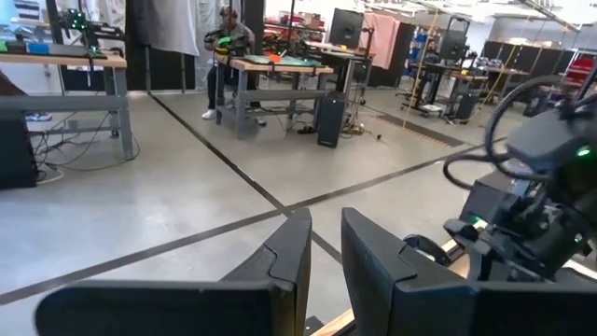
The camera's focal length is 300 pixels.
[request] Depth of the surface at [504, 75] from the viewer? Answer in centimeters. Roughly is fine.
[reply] That's 534 cm.
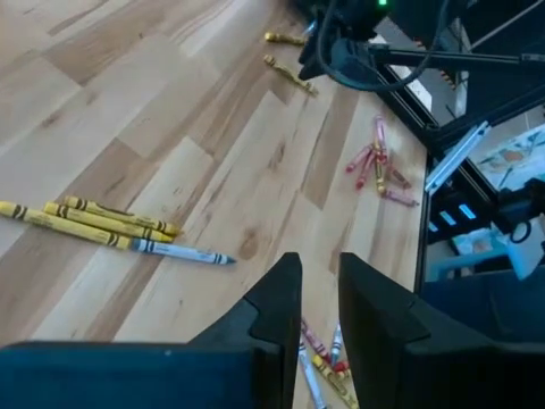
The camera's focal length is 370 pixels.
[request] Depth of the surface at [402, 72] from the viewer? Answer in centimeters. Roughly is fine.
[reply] That's 69 cm.
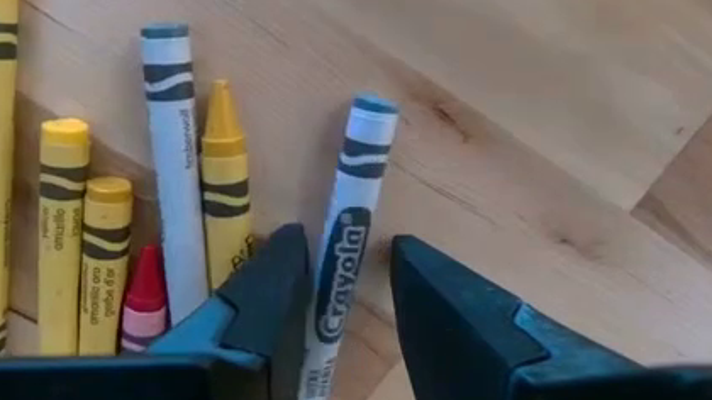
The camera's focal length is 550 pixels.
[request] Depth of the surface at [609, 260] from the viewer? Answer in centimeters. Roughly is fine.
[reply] That's 11 cm.
